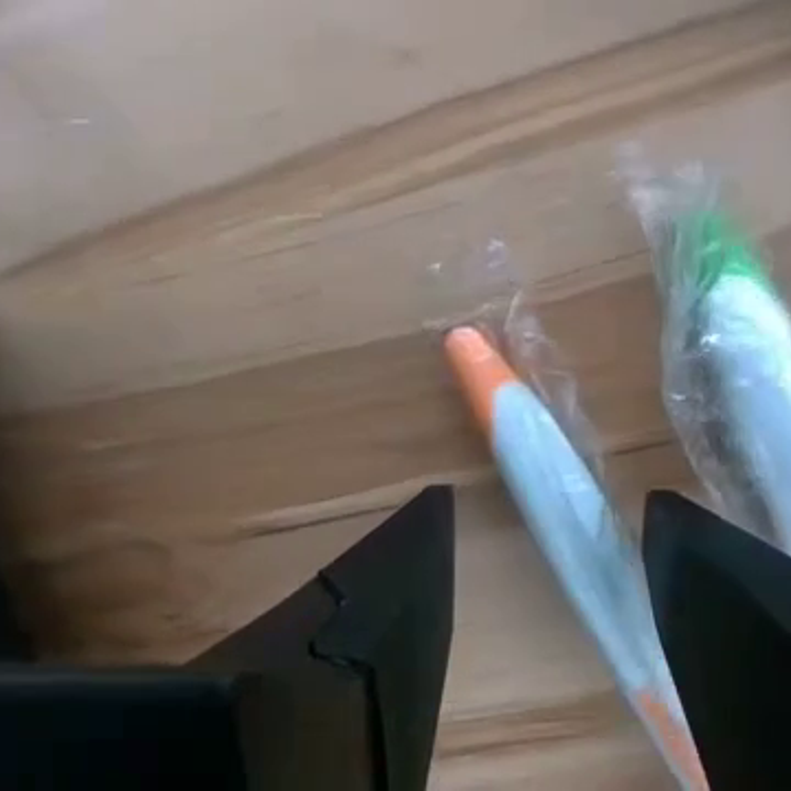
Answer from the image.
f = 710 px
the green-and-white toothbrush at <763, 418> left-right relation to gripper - Right
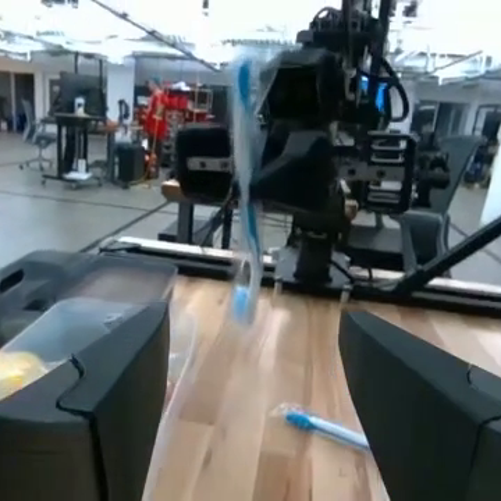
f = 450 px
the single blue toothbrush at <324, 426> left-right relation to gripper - Right
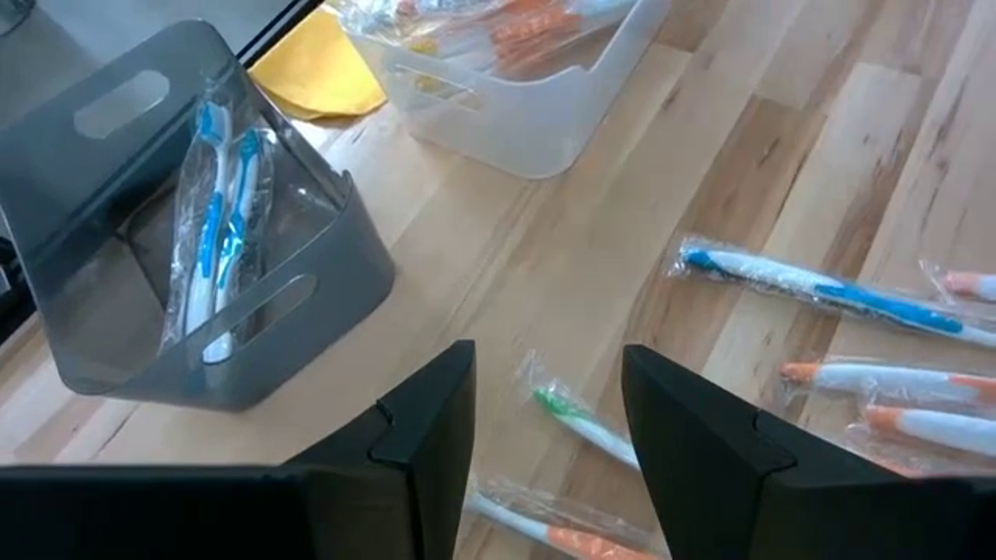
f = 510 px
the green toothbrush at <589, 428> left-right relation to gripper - Right
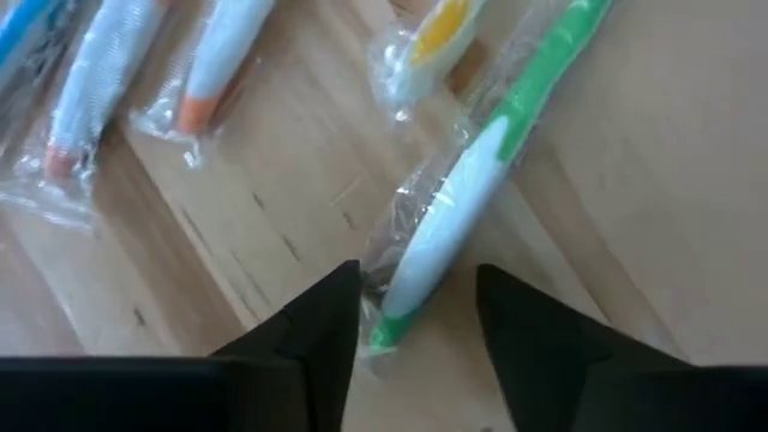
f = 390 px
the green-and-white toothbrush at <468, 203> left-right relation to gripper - Right
